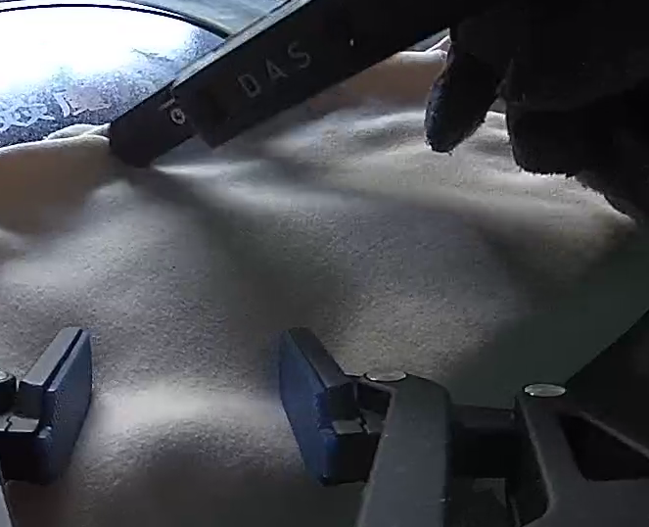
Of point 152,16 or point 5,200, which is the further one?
point 152,16

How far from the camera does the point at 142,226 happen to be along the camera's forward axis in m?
0.188

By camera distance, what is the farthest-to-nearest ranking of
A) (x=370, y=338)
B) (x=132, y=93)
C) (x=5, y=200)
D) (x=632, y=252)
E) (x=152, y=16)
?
1. (x=152, y=16)
2. (x=132, y=93)
3. (x=632, y=252)
4. (x=5, y=200)
5. (x=370, y=338)

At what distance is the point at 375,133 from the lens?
24.2cm

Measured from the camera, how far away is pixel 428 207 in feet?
0.662

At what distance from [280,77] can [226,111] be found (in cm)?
1.9

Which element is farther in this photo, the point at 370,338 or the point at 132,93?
the point at 132,93

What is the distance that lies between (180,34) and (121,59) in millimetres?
39

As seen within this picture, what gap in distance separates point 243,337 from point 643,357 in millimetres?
140

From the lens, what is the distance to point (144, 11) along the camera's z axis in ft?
1.209

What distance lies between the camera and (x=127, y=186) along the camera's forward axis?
0.200m

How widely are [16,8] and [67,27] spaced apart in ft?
0.134

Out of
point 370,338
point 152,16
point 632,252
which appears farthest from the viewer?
point 152,16

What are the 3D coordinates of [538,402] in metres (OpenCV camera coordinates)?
(0.030, 0.020, 0.098)

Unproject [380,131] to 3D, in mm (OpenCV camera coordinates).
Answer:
(19, -44, 244)

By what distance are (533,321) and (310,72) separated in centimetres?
8.3

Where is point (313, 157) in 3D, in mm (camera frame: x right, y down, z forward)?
(-3, -32, 223)

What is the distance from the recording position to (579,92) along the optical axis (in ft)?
0.535

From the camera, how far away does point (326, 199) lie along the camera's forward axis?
0.201 m

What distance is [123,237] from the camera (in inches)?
7.28

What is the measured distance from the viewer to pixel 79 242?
0.184 meters

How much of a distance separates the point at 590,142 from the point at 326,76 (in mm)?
72
